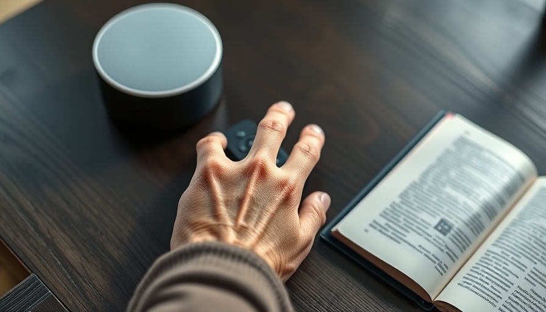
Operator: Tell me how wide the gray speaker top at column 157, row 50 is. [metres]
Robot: Close to 0.140 metres.
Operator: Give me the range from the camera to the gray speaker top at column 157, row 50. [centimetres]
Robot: Around 103.1 centimetres.
